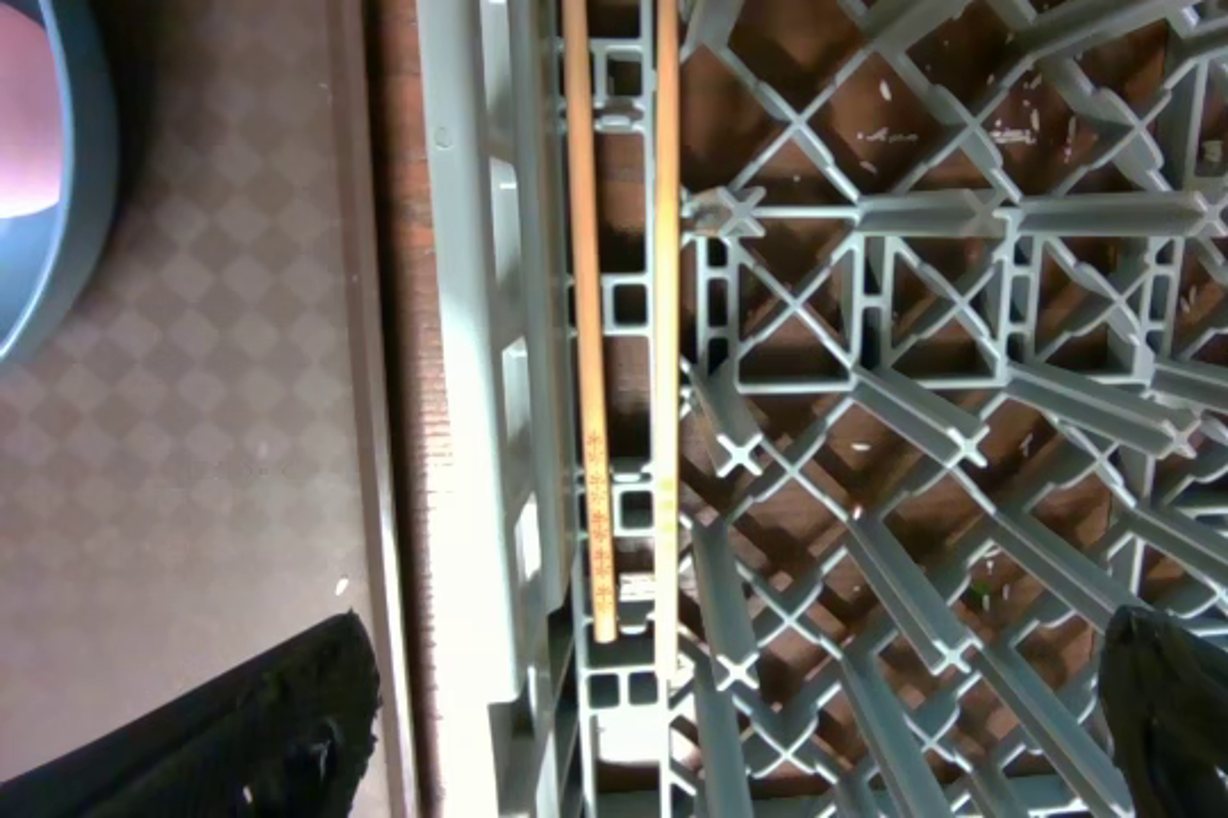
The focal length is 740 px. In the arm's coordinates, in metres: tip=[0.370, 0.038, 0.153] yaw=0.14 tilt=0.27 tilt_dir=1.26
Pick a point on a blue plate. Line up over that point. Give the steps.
Blue plate: pixel (53, 239)
Going straight down, the gripper lands at: (669, 435)
Offset right in the picture ≈ -0.148 m
Offset up in the picture ≈ 0.057 m
Picture right, in the arm's axes = (cos(yaw), sin(yaw)) = (cos(0.14), sin(0.14)) = (0.990, 0.140)
Picture up, in the arm's axes = (-sin(yaw), cos(yaw)) = (-0.140, 0.990)
Move = offset right × picture right + offset up × picture up = -0.148 × (0.990, 0.140) + 0.057 × (-0.140, 0.990) = (-0.154, 0.036) m
New position = tip + move = (0.370, 0.038) + (-0.154, 0.036) = (0.216, 0.074) m
Length of the move = √((-0.154)² + 0.036²) = 0.158 m
Lined up before moving (within 0.02 m)? 0.158 ≥ 0.02, so no
